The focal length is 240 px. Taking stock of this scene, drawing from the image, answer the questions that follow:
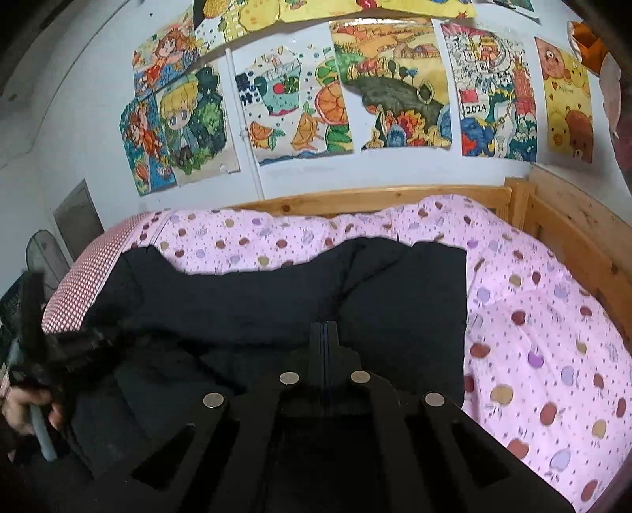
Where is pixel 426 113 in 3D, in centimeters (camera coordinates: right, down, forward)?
(25.6, -36.3, 45.5)

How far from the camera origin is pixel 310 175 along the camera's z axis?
23.88 inches

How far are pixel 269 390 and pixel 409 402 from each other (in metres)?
0.05

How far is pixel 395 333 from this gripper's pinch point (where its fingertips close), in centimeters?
8.4

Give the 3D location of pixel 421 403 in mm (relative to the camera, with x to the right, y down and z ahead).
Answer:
(34, 45, 66)

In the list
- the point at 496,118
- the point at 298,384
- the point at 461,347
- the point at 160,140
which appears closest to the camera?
the point at 298,384

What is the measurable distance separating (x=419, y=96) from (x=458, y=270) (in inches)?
18.40

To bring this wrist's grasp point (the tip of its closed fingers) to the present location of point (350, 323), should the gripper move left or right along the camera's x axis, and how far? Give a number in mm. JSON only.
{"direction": "right", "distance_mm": 26}

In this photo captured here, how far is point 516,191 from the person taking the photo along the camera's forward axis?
0.42m

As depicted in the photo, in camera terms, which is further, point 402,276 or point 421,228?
point 421,228

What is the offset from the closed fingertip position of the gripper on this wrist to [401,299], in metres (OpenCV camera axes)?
(0.073, -0.007, 0.077)

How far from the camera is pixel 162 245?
38.1cm

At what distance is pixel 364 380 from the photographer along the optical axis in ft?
0.26

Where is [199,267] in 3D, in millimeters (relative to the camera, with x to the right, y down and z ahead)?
(-191, 1, 363)

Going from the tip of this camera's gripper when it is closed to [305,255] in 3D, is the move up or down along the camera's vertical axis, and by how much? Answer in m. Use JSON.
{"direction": "up", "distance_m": 0.054}

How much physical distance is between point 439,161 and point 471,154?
3.80 inches

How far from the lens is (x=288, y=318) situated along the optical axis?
0.703 feet

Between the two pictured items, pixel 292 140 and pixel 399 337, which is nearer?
pixel 399 337

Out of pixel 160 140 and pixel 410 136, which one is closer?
pixel 410 136

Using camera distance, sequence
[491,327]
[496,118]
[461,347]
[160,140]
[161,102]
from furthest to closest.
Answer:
[160,140], [161,102], [496,118], [491,327], [461,347]

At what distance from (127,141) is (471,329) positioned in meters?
1.09

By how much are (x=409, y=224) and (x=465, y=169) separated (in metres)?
0.32

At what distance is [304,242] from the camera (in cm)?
38.4

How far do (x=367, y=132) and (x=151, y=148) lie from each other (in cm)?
70.4

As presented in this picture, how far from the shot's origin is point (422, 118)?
464 mm

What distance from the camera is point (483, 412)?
12.5 cm

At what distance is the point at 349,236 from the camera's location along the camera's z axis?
37.0cm
